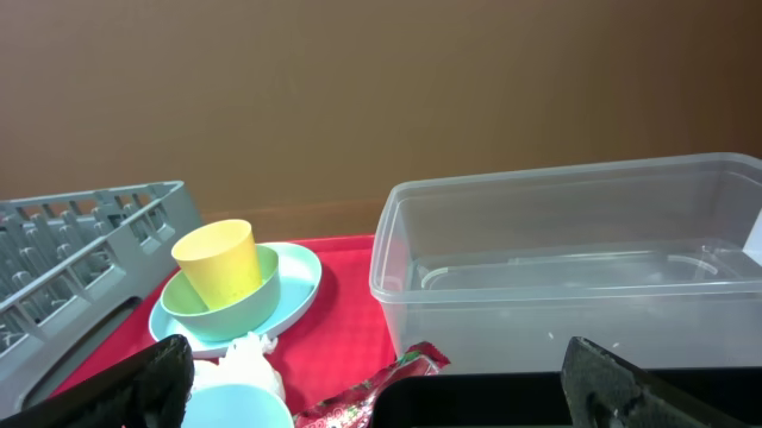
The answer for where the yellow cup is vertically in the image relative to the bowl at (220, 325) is up.
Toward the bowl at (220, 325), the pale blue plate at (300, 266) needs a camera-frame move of 5.4 centimetres to the left, 4.0 centimetres down and 9.2 centimetres back.
